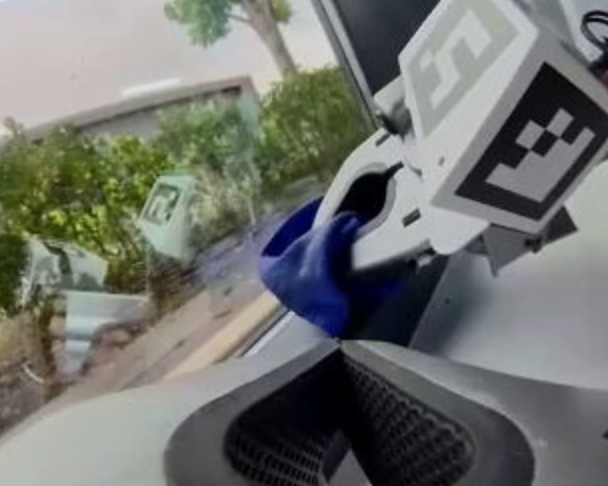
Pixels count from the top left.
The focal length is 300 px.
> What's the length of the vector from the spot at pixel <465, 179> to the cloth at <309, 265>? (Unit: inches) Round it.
Approx. 4 in
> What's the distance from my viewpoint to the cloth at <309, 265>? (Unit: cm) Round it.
Approx. 18 cm
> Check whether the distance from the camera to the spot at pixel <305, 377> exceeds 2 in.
Yes
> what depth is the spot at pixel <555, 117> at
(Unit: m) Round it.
Approx. 0.07 m
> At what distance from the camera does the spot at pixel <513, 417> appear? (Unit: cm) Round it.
Approx. 6 cm
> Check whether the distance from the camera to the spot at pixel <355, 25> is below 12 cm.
No
